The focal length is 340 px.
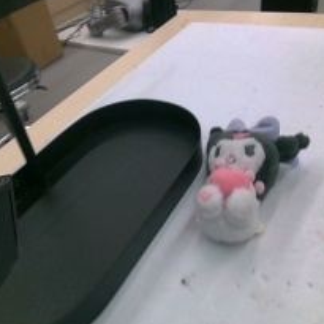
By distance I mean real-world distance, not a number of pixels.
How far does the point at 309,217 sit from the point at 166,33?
0.53 m

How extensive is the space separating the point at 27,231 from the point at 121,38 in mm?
2298

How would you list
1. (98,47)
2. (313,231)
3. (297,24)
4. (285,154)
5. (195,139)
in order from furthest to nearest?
(98,47)
(297,24)
(195,139)
(285,154)
(313,231)

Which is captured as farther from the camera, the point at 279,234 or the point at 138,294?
the point at 279,234

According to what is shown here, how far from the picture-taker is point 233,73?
51.6 cm

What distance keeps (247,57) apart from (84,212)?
379 millimetres

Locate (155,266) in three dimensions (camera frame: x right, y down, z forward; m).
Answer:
(-0.005, 0.082, 0.267)

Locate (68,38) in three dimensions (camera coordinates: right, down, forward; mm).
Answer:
(-705, -930, 2565)

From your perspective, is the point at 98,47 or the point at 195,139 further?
the point at 98,47

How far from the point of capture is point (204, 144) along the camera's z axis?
1.270 ft

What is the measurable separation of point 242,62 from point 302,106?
0.15 meters

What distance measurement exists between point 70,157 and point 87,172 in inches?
1.44

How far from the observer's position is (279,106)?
1.418ft

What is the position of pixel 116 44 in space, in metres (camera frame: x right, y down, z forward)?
(-0.313, -0.793, 2.323)

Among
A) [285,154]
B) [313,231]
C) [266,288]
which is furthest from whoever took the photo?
[285,154]

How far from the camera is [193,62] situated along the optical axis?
1.858 ft

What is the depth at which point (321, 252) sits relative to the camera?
0.26 meters

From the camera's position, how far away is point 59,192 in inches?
13.79

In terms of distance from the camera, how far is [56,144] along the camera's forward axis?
37.0 centimetres

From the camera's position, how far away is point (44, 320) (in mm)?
239

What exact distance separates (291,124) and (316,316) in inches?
9.19

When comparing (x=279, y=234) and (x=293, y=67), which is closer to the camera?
(x=279, y=234)

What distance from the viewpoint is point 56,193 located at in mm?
349
